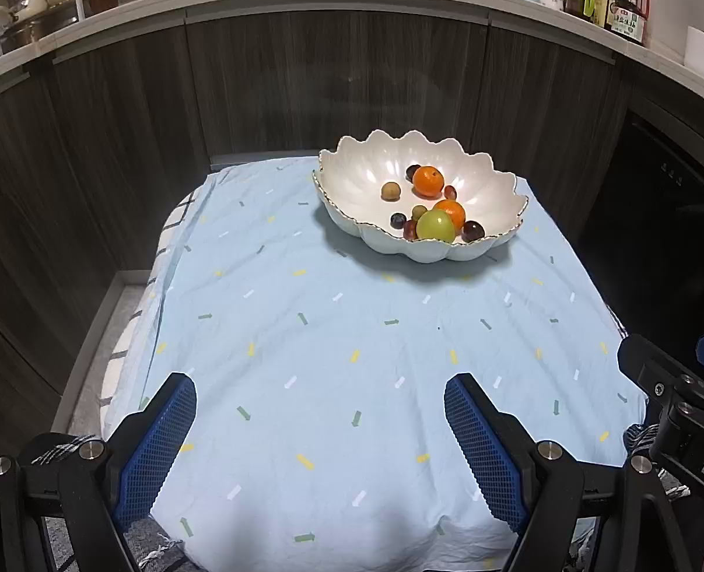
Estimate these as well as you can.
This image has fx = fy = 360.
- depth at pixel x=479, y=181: 50.8 cm
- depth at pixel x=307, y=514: 22.5 cm
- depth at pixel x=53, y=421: 58.1 cm
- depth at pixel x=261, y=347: 32.8 cm
